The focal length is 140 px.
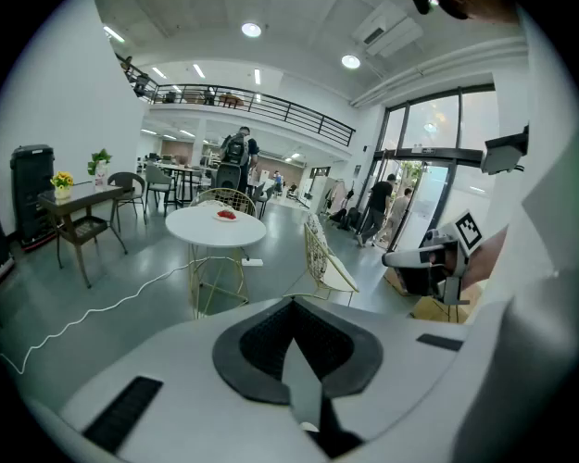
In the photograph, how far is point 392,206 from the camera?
10.459 ft

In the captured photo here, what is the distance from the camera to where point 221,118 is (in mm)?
3522

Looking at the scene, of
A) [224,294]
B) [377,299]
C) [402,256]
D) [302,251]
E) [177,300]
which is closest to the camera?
[402,256]

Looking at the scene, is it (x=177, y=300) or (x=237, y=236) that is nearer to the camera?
(x=237, y=236)

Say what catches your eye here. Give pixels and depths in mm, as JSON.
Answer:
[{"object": "plate", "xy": [225, 217], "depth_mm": 715}, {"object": "distance", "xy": [237, 156], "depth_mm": 1655}]

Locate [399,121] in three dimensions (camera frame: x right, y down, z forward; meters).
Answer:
(3.323, -3.309, 2.887)

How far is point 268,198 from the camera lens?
2791mm

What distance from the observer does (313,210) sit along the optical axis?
5909 mm

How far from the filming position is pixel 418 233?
242.2 centimetres

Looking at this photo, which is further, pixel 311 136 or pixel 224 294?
pixel 311 136

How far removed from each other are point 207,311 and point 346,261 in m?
2.045

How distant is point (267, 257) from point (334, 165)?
5665mm

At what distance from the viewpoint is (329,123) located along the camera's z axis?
167.59 inches

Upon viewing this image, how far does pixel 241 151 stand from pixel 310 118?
4.135 metres

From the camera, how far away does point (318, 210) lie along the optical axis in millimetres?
5534

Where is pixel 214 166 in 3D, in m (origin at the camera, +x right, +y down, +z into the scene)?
(-2.773, -2.411, 4.540)

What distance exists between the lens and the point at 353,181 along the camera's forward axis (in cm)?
426.2

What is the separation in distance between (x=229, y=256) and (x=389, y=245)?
356.8 cm
